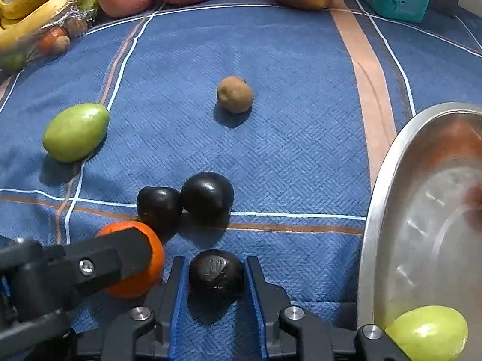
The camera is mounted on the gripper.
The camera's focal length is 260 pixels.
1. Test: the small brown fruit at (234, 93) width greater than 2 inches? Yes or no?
No
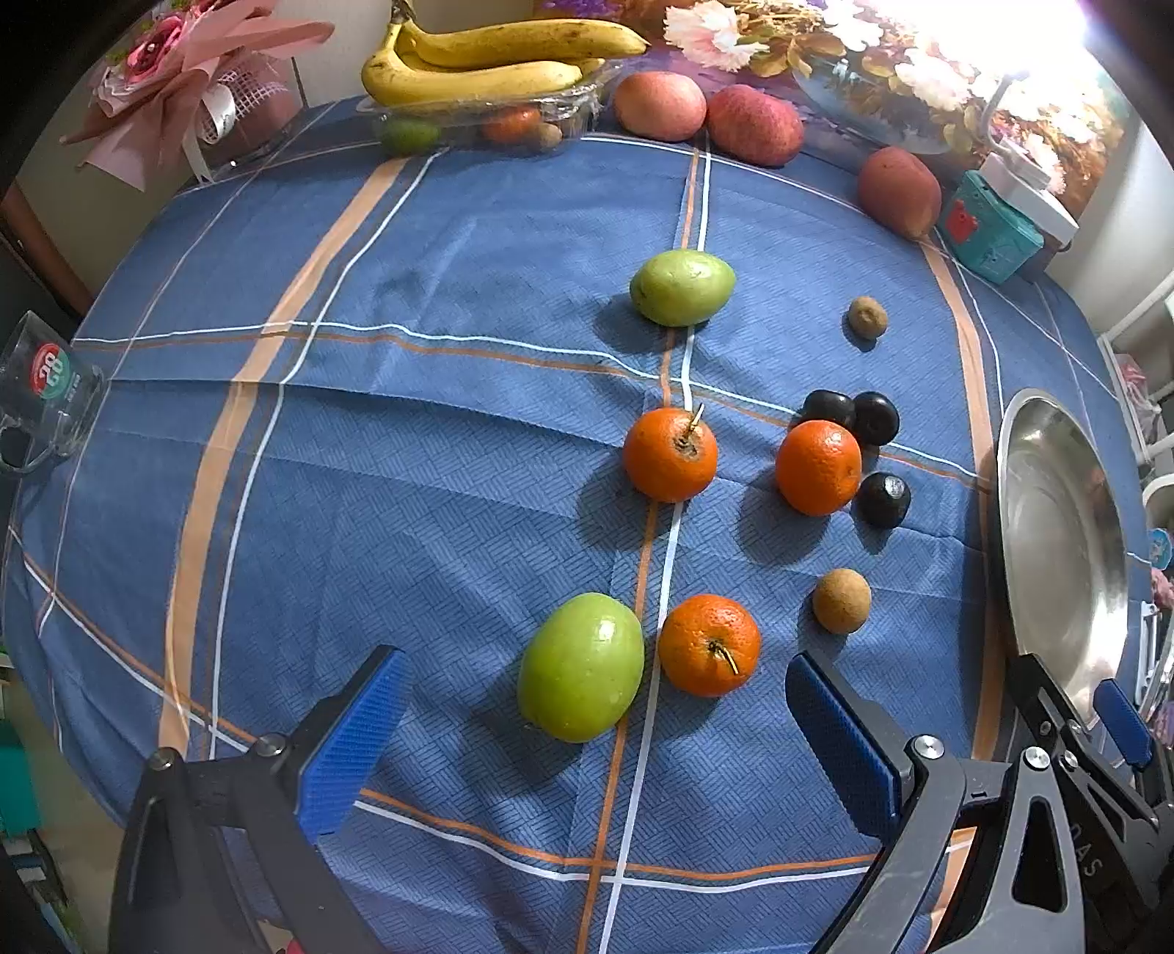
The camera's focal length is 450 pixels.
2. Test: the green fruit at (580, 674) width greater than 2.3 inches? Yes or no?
No
